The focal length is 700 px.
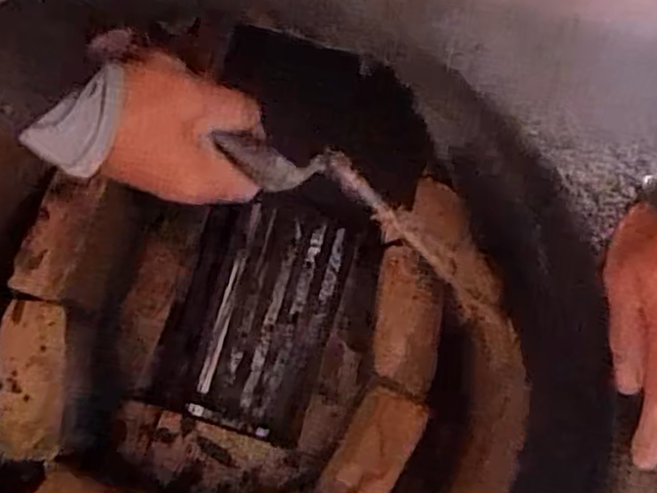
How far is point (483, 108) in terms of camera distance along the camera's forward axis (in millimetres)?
451

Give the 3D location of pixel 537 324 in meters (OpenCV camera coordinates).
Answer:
(0.131, 0.048, 0.444)

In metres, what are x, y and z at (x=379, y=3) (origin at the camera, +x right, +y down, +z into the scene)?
(0.035, -0.166, 0.473)

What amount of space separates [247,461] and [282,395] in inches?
3.39

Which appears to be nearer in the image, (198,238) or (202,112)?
(202,112)

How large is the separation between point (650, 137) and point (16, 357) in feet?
1.768

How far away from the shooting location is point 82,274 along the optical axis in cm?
65.1

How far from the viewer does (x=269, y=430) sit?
76.2 centimetres

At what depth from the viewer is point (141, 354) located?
74.7 centimetres

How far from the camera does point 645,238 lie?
38.6cm

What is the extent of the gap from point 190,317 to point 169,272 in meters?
0.058

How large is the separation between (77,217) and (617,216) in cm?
46.1

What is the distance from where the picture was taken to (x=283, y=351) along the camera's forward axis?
2.568 feet

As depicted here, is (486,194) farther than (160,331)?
No

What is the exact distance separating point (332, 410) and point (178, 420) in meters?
0.156

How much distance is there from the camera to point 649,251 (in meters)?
0.381

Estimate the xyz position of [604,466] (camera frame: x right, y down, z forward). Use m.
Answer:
(0.155, 0.123, 0.401)

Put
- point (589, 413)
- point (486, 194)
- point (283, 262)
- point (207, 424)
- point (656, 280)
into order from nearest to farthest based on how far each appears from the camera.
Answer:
point (656, 280) → point (589, 413) → point (486, 194) → point (207, 424) → point (283, 262)

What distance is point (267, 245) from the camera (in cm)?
79.5

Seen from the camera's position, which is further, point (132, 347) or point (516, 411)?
point (132, 347)

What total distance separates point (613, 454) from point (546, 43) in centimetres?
26.1

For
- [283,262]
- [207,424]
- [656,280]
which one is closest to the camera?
[656,280]

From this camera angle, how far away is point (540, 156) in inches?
17.29
